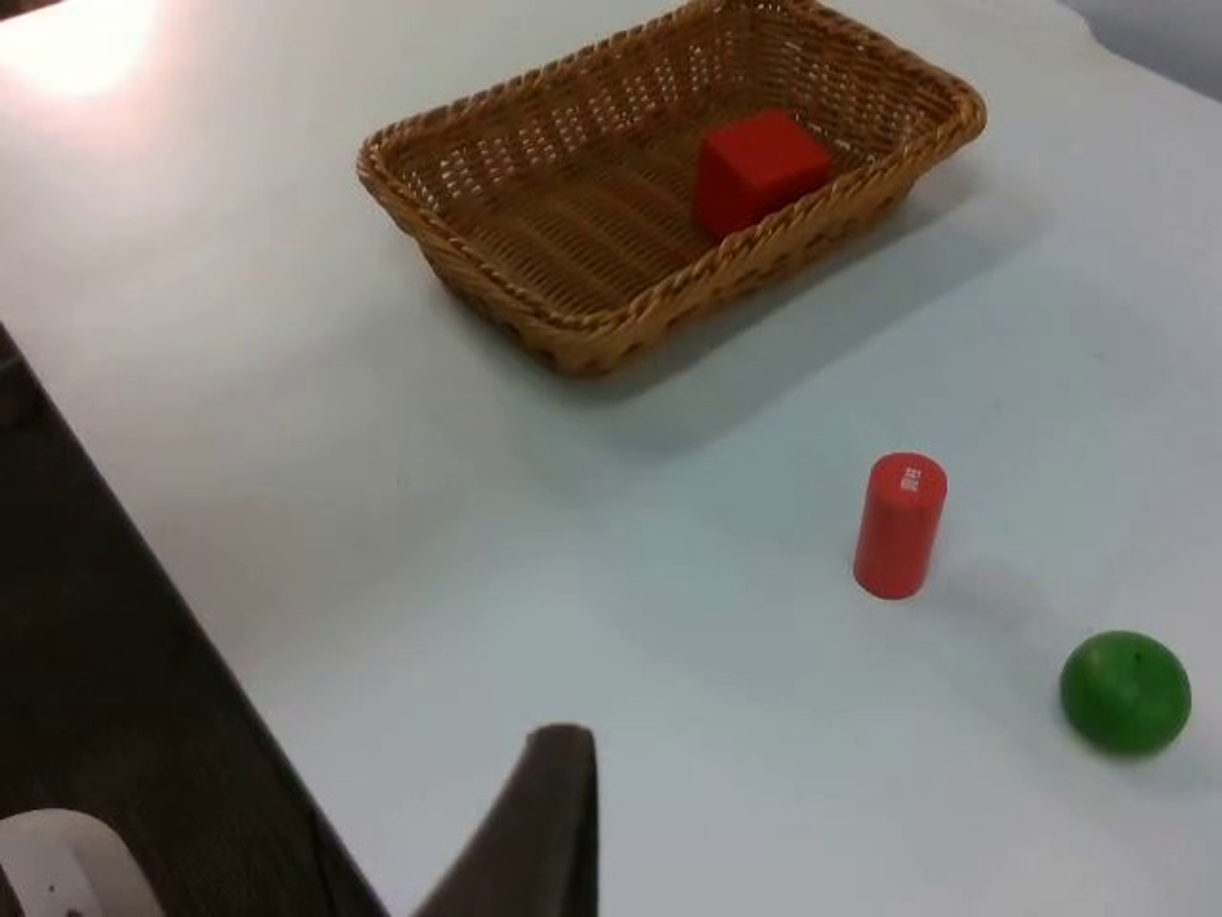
Q1. Does the cube near 760,163 measure over 34 mm across? (Y/N)
A1. Y

Q2. Keeping the basket near 541,190 where it is, which way must the red cylinder be moved to reach it, right or left?
A2. left

Q3. Is the red cylinder narrow enough to fit in the gripper, which opens to 40 mm? (Y/N)
A3. Y

Q4. Does the green ball have to shift right or left so it's in the horizontal middle of the photo?
A4. left

